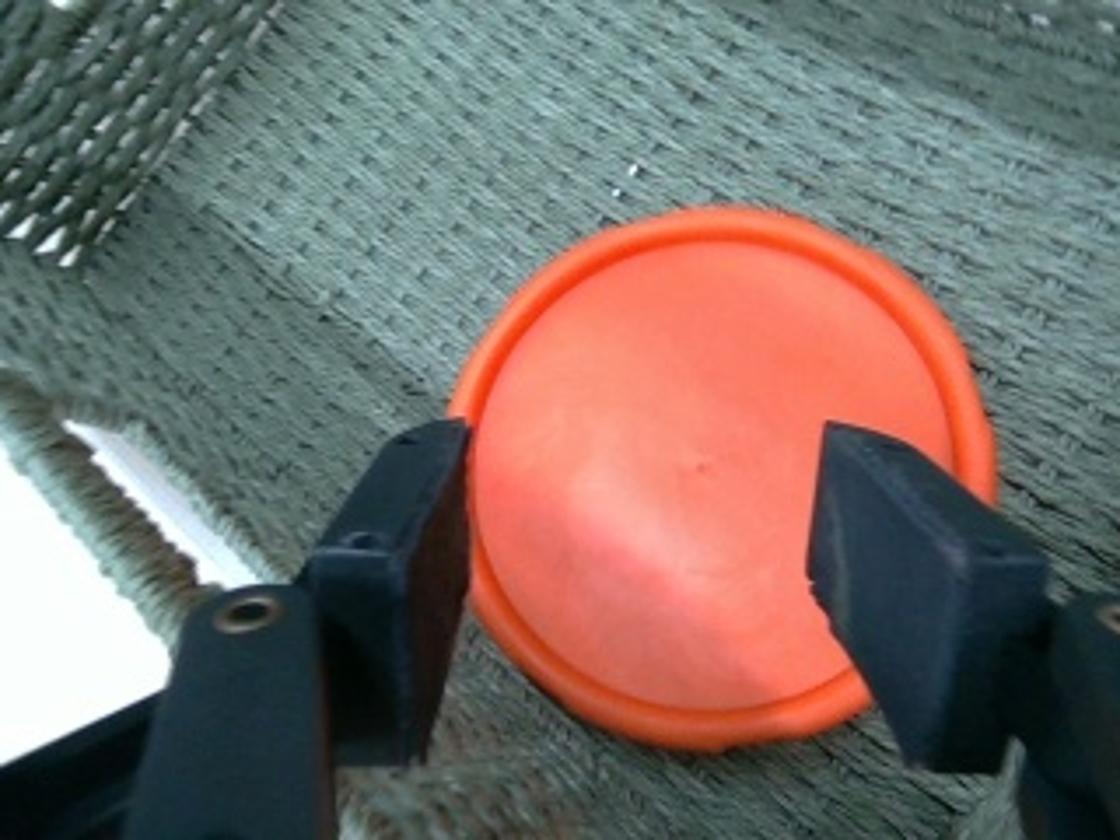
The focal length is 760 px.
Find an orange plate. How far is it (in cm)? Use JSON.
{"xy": [712, 330], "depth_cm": 21.9}
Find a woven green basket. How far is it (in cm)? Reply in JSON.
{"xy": [197, 211], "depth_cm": 31.5}
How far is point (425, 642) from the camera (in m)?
0.078
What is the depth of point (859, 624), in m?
0.089
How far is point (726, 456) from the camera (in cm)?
21.2
